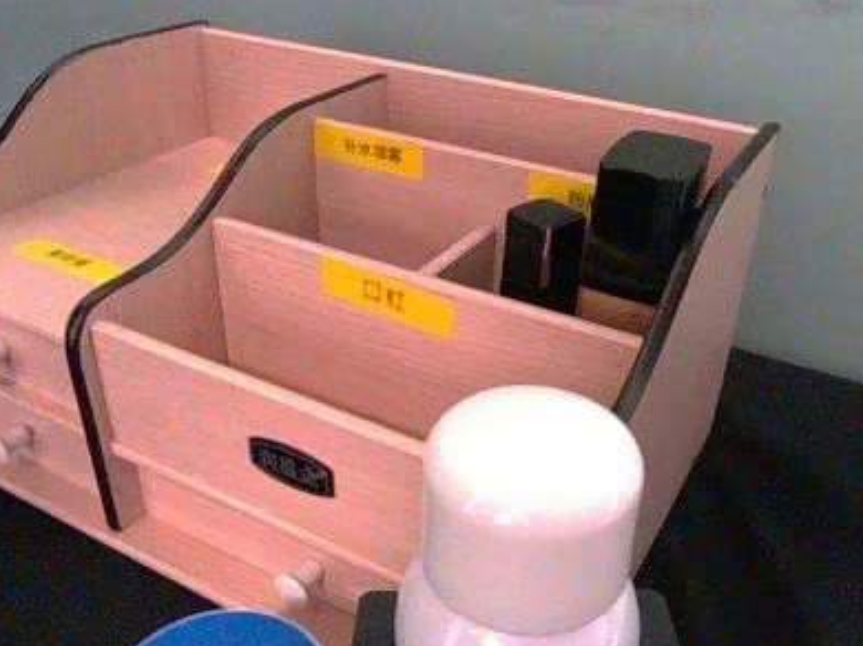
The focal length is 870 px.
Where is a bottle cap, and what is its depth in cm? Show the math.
Position in the image: (532, 465)
Edges: (530, 634), (536, 388)
Size in pixels = √((536 - 530)² + (634 - 388)²) = 246 px
True size ≈ 3.6 cm
Distance = focal length · true size / size in pixels = 870 · 3.6 / 246 = 12.7 cm
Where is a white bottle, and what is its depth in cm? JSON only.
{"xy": [516, 609], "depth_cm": 12.4}
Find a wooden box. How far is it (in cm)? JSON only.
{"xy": [206, 273], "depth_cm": 30.9}
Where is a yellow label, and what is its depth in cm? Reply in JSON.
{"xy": [366, 288], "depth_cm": 28.1}
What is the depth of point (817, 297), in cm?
42.9
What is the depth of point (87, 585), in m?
0.296
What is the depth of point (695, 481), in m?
0.350
